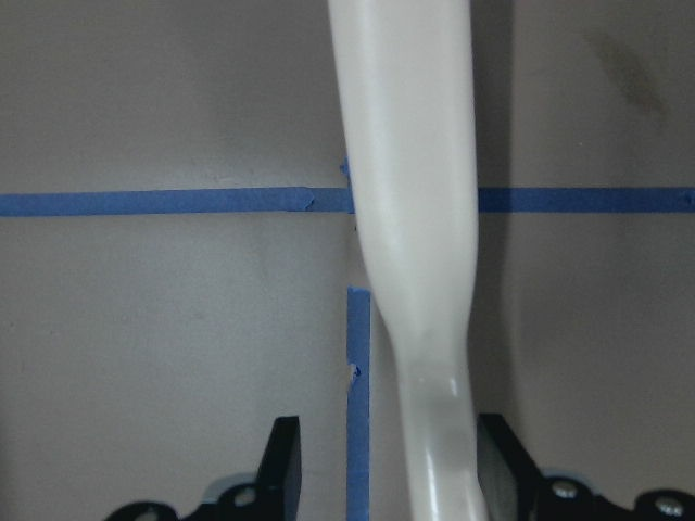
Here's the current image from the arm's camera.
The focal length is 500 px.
What's the z-distance of point column 101, row 216 from the camera? (Unit: centimeters)
21.9 centimetres.
I'd like the distance from the camera to point column 635, row 468. (Unit: centimeters)
21.4 centimetres.
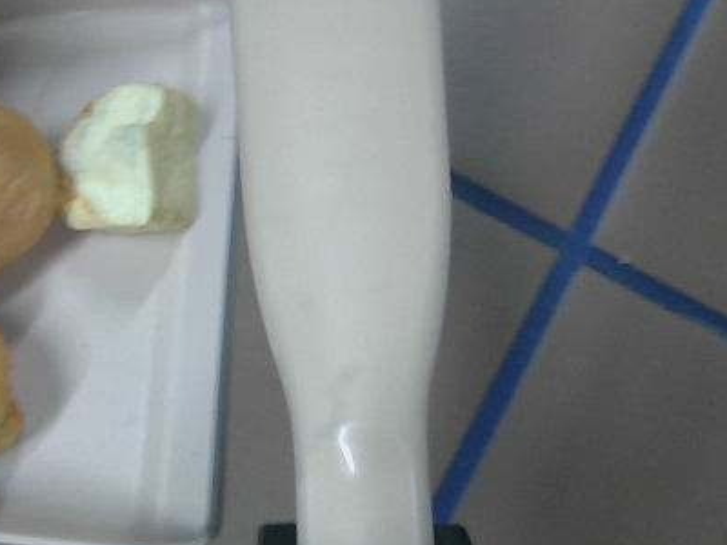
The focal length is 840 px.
What's the z-distance of point column 453, row 376 from the camera? (Unit: centimeters)
34.9 centimetres.
I'd like the distance from the camera to point column 382, row 318. (Unit: centimeters)
14.6 centimetres.
